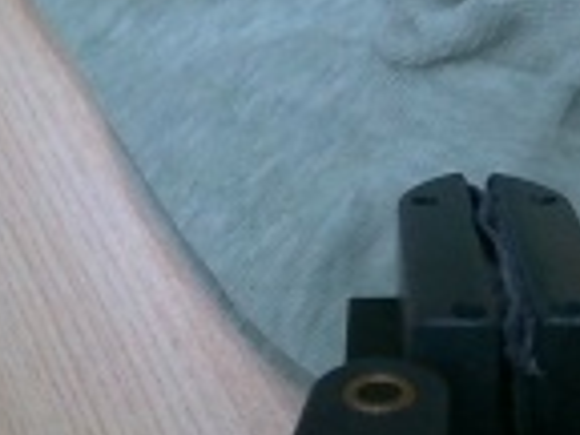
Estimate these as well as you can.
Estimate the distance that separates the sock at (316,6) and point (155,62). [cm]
3.0 centimetres
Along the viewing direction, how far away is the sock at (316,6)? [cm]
14.6 centimetres
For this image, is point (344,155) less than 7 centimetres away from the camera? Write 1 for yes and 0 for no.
0
